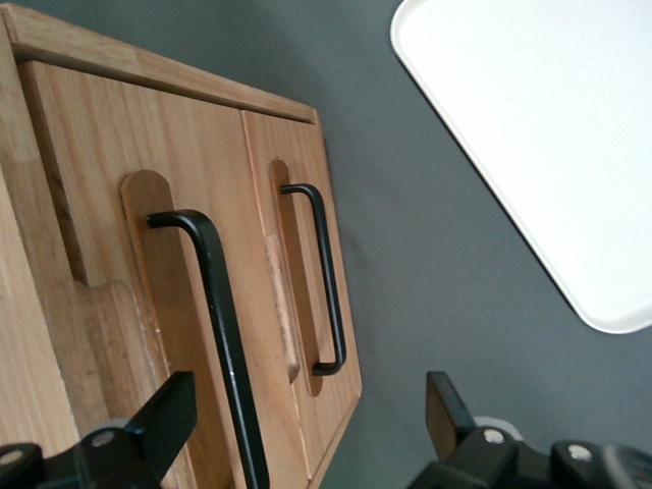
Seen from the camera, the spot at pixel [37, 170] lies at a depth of 0.142 meters.
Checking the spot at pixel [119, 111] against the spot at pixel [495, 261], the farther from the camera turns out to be the spot at pixel [495, 261].
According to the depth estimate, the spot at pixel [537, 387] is 0.420 meters from the camera.
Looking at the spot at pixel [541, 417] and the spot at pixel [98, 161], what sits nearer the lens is the spot at pixel [98, 161].
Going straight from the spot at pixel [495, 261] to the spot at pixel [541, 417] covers 0.182 meters.
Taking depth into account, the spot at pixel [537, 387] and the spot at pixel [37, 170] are 0.468 meters apart.
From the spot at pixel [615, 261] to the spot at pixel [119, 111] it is 0.420 meters.
